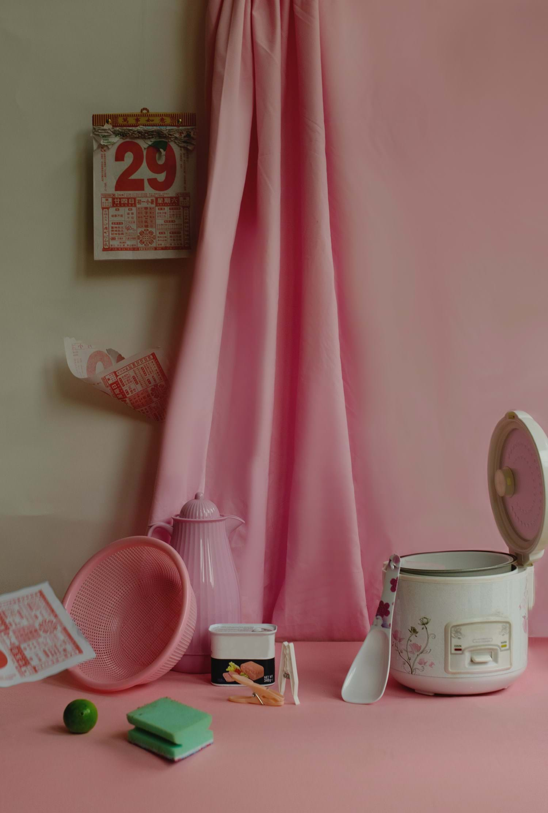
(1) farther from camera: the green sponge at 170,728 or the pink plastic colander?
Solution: the pink plastic colander
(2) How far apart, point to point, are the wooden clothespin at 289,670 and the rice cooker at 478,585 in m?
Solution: 0.31 m
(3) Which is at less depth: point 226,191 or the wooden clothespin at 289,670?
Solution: the wooden clothespin at 289,670
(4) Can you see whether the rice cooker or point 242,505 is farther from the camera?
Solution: point 242,505
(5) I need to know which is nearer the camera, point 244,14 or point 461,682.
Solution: point 461,682
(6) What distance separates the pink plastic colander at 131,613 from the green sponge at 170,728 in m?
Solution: 0.33 m
